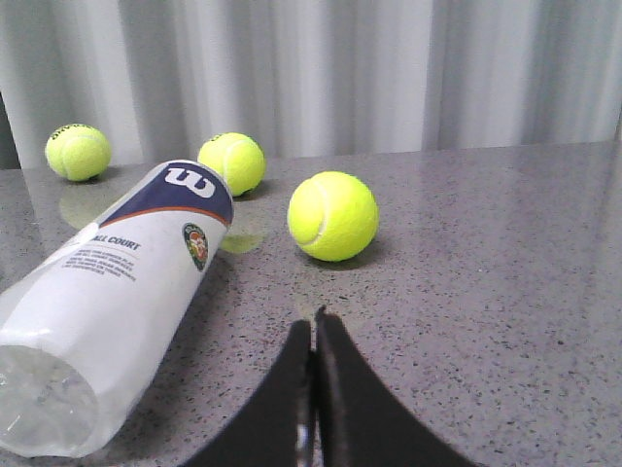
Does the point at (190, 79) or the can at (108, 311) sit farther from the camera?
point at (190, 79)
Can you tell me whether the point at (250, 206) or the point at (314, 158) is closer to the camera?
point at (250, 206)
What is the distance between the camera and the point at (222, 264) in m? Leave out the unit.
0.352
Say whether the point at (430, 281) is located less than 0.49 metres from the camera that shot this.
Yes.
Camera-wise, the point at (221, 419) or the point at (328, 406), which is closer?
point at (328, 406)
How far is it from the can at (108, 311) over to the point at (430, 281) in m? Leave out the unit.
0.202
